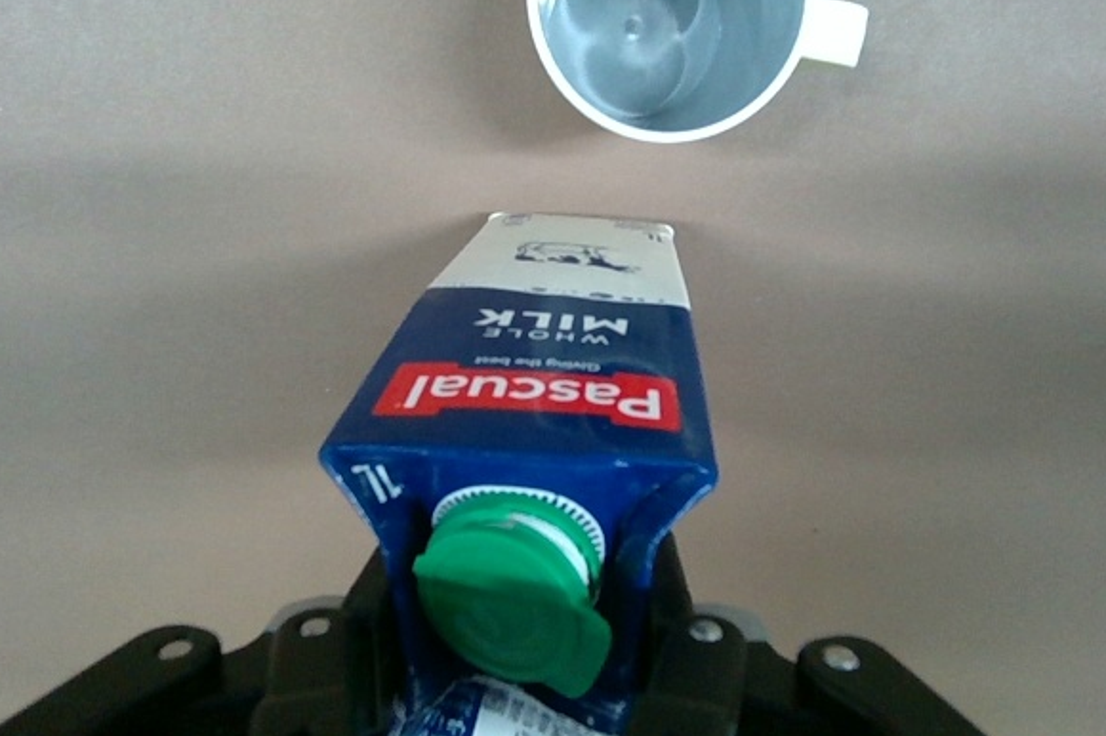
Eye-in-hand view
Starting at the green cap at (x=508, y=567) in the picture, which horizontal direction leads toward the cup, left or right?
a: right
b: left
a
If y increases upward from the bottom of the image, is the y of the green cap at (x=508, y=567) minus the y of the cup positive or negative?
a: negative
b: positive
a
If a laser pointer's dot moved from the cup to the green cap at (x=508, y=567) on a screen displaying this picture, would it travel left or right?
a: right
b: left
b
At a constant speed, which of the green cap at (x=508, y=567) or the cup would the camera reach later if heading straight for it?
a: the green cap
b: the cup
b
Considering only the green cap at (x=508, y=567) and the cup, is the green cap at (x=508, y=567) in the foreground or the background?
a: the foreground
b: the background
a
